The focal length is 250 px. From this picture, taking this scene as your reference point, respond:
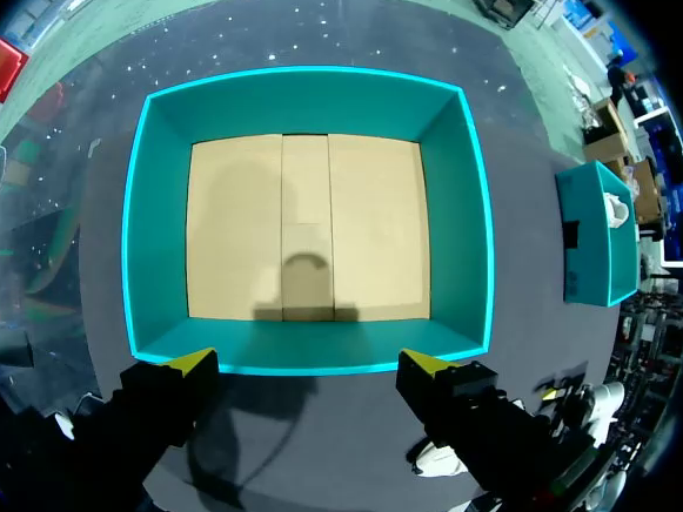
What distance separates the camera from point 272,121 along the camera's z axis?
0.952 ft

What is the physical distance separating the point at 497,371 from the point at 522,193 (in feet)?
1.144

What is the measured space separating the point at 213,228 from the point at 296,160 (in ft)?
0.499

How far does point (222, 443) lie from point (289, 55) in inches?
27.69

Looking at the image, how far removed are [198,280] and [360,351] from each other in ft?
0.798

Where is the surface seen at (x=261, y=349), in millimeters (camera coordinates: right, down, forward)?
(-79, 94, 229)

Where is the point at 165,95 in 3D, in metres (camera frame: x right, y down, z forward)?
(-0.192, -0.186, 0.183)

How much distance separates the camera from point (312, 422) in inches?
12.99

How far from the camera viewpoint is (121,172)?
29.4cm

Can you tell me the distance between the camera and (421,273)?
0.351 metres

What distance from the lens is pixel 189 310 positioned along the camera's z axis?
0.308m

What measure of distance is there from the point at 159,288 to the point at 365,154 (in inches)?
12.95

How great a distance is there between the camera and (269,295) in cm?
32.3

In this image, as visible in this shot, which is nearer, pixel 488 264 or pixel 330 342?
pixel 488 264

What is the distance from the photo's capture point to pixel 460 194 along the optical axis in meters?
0.266

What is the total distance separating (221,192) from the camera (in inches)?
12.44

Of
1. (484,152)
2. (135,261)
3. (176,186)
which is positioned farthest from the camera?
(484,152)

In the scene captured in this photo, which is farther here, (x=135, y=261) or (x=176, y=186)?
(x=176, y=186)

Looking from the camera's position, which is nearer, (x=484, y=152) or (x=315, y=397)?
(x=315, y=397)

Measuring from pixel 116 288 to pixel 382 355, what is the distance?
16.80 inches

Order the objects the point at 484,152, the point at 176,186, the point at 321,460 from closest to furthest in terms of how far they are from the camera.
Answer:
the point at 176,186 < the point at 321,460 < the point at 484,152

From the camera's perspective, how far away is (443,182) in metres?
0.302

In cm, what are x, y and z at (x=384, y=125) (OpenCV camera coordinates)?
(6.4, -18.3, 31.2)
